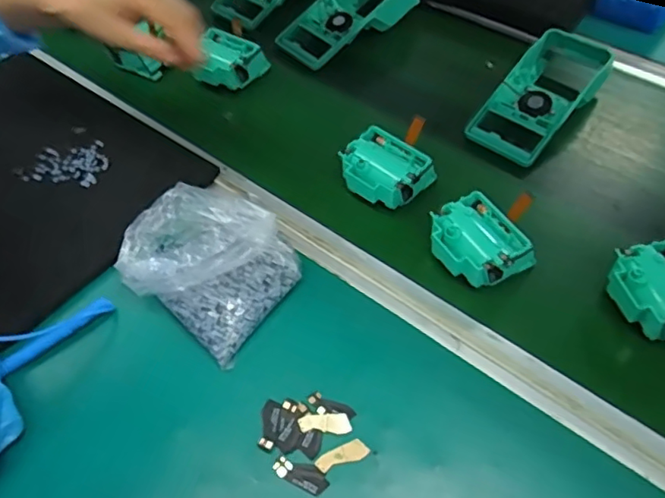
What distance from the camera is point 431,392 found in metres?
0.428

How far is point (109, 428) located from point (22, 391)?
0.072m

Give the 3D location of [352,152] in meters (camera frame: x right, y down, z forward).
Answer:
(0.020, -0.094, 0.549)

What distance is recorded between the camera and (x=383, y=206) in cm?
54.6

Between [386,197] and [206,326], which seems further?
[386,197]

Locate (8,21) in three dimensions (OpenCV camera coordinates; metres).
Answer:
(-0.306, -0.215, 0.534)

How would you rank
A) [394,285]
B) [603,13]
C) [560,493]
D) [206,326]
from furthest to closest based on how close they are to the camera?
1. [603,13]
2. [394,285]
3. [206,326]
4. [560,493]

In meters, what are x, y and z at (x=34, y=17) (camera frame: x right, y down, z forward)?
(-0.268, -0.209, 0.508)

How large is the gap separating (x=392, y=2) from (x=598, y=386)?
0.508 meters

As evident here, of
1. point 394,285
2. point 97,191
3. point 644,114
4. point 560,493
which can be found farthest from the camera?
point 644,114

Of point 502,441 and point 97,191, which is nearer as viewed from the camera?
point 502,441

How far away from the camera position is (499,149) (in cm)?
58.9

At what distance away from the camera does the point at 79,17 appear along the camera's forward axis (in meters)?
0.476

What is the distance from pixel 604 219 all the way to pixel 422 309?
19.5cm

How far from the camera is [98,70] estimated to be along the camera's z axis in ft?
2.297

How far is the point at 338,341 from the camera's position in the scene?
0.462 metres

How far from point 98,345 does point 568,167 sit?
0.478m

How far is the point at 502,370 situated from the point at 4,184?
498 mm

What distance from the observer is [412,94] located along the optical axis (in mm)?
665

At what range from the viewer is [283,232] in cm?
50.5

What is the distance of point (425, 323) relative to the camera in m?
0.465

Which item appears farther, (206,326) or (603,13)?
(603,13)

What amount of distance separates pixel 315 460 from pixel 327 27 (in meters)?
0.539
